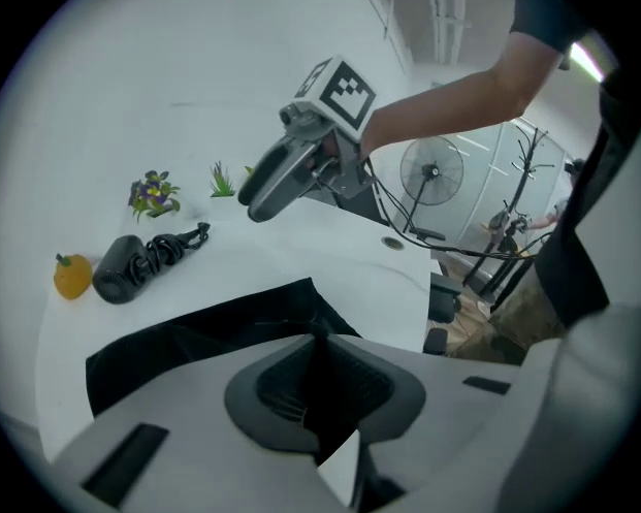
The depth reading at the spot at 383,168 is 1.61 m.
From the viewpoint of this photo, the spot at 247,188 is 0.19 m away.
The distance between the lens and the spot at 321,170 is 0.16 m.
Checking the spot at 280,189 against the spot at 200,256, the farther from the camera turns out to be the spot at 200,256.
